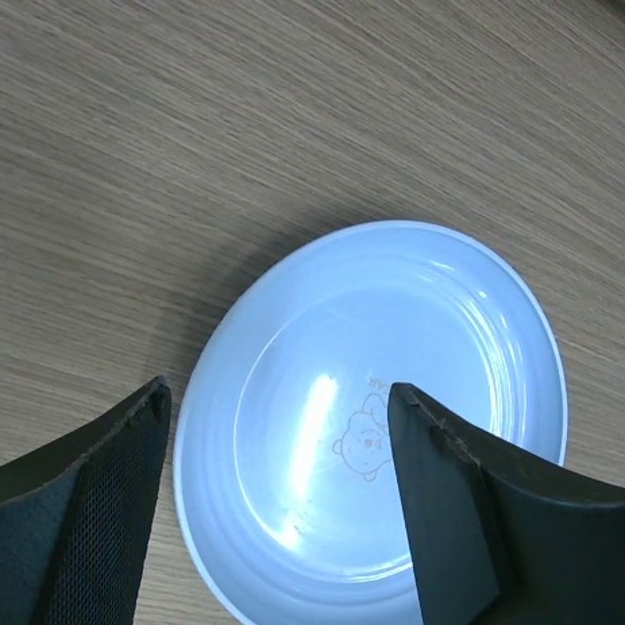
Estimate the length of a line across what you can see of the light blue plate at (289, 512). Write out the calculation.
Actual size ≈ 19.5 cm
Opposite edges: (226, 606), (495, 255)
Size in the image = sqrt((495 - 226)^2 + (606 - 255)^2) = 442 px
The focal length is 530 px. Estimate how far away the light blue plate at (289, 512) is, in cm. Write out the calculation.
Depth = focal length * actual size / size in the image = 530 * 19.5 / 442 = 23.4 cm
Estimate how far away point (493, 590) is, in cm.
7.7
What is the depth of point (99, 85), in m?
0.210
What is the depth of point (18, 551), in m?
0.064
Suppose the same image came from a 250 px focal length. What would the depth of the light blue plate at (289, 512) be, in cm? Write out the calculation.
Depth = focal length * actual size / size in the image = 250 * 19.5 / 442 = 11.0 cm
